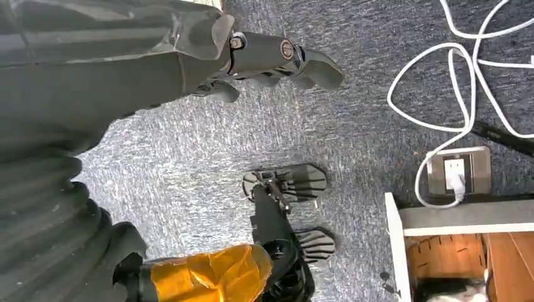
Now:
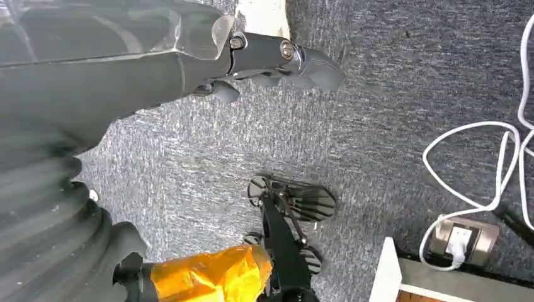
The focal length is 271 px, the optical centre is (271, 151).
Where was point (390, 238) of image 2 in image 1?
[389, 193]
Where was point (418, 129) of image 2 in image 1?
[374, 78]
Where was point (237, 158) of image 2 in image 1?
[226, 163]
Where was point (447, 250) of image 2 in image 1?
[448, 187]
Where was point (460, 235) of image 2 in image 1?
[454, 167]
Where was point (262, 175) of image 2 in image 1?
[252, 170]
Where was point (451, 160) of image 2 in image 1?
[415, 97]
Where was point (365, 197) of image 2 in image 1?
[351, 160]
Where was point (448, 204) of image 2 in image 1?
[430, 140]
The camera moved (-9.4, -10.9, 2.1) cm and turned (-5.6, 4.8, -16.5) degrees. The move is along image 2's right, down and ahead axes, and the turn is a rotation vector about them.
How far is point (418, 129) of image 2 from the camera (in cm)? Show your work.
Match in image 1: (374, 78)
Lens distortion: small
Without the rotation = (374, 78) rotated by (5.6, -4.8, 16.5) degrees = (371, 81)
Disparity in y = 81 - 129 = -48 px
Pixels from centre = 81 - 151 = -70 px
Depth = (focal length × move down - pixels from centre × move ahead) / disparity = (271 × (-10.9) - (-70) × 2.1) / (-48) = (-2953.9 - (-147)) / (-48) = -2806.9 / (-48) = 58.5 cm
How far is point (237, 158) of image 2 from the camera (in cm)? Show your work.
Match in image 1: (226, 163)
Lens distortion: small
Without the rotation = (226, 163) rotated by (5.6, -4.8, 16.5) degrees = (205, 120)
Disparity in y = 120 - 158 = -38 px
Pixels from centre = 120 - 151 = -31 px
Depth = (focal length × move down - pixels from centre × move ahead) / disparity = (271 × (-10.9) - (-31) × 2.1) / (-38) = (-2953.9 - (-65.1)) / (-38) = -2888.8 / (-38) = 76.0 cm
